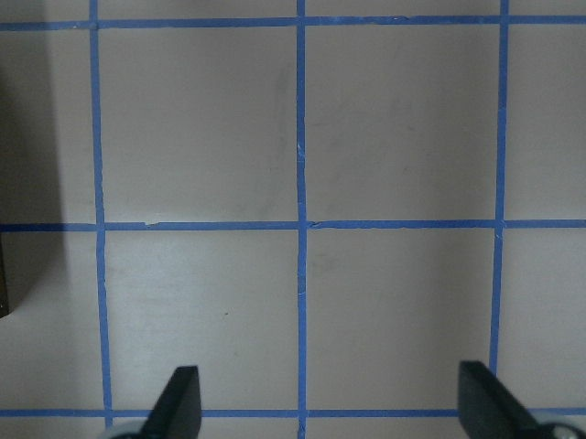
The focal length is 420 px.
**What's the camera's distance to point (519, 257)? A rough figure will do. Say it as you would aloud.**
fifty-one centimetres

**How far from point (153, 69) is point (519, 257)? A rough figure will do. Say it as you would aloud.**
forty-nine centimetres

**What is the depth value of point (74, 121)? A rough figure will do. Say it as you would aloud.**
fifty centimetres

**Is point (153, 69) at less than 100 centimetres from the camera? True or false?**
true

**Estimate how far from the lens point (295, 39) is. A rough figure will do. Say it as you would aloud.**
forty-nine centimetres

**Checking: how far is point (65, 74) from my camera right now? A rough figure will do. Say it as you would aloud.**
fifty centimetres

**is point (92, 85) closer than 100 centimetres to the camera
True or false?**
true

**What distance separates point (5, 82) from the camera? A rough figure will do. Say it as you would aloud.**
fifty centimetres

